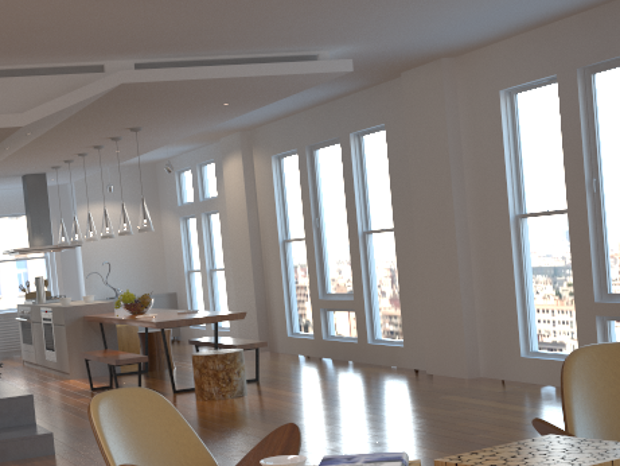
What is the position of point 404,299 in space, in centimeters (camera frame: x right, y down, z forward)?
(88, 64, 1149)

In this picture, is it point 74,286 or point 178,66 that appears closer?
point 178,66

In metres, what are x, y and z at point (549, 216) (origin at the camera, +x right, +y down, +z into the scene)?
(1.82, -0.12, 9.48)

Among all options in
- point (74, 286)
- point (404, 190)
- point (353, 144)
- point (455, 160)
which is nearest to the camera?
point (455, 160)

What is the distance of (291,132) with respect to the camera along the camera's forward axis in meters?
13.6

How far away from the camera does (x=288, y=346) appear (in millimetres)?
14122

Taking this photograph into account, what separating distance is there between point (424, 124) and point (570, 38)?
195cm

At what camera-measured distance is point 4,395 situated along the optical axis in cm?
863

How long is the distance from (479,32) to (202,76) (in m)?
2.13

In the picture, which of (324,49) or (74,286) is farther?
(74,286)

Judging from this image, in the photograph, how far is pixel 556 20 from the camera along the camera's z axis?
9090 millimetres

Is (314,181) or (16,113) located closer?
(16,113)

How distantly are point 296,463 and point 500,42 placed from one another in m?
6.60

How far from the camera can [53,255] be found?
18.1 meters

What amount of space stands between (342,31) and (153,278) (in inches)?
404

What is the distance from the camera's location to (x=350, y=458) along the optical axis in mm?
3906

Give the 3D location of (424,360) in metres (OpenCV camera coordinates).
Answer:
(1.05, 1.18, 11.22)

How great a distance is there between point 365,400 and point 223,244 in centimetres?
665

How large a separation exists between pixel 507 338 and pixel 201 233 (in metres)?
7.39

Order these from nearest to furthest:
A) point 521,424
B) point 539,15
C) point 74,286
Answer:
1. point 521,424
2. point 539,15
3. point 74,286

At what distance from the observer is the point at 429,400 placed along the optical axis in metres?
9.18

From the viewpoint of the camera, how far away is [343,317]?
42.3 ft

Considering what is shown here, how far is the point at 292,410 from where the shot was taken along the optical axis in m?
9.26
